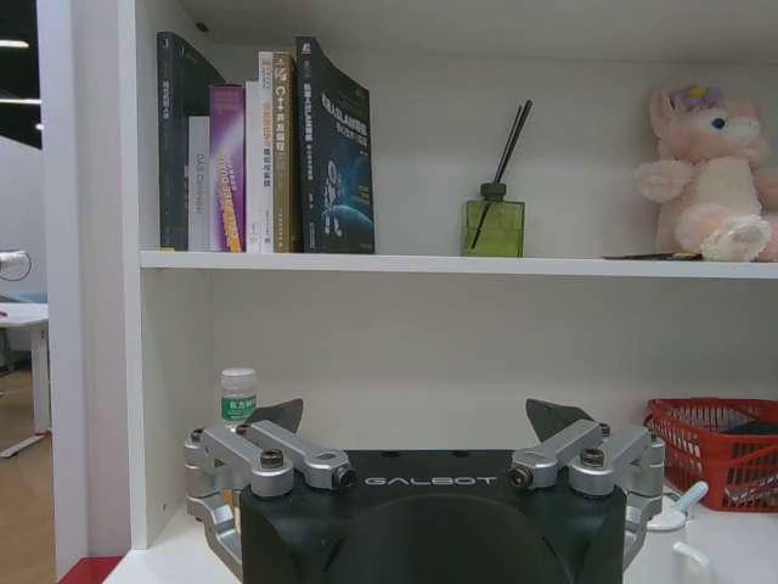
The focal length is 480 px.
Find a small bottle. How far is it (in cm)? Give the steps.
Location: (238, 380)
Opposite edges: (221, 397), (255, 397)
Span in the image = 255 − 221 = 34 px
Actual span ≈ 3.9 cm
Depth = focal length × actual span ÷ span in the image = 480 × 3.9 ÷ 34 = 55.1 cm
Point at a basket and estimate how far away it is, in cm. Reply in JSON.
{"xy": [738, 465], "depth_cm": 63.3}
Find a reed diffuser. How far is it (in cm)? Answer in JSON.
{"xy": [492, 234], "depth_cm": 73.6}
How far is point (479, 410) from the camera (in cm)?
79.5
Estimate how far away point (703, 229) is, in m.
0.61
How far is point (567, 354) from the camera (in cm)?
79.3
